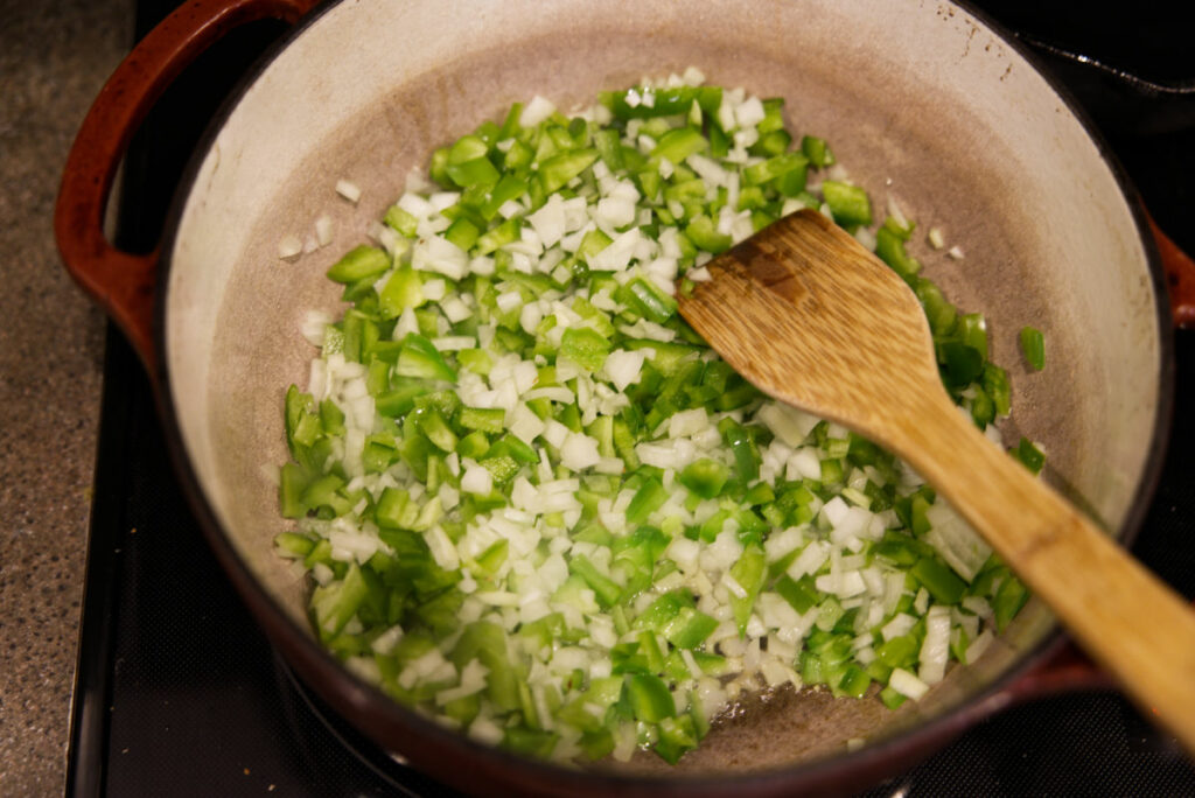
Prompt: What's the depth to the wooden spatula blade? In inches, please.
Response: 13.5 inches.

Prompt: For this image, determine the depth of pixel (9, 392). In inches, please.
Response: 14.8 inches.

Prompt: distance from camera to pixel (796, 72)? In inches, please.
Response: 15.0 inches.

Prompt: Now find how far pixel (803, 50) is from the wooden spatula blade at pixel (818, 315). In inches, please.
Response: 3.4 inches.

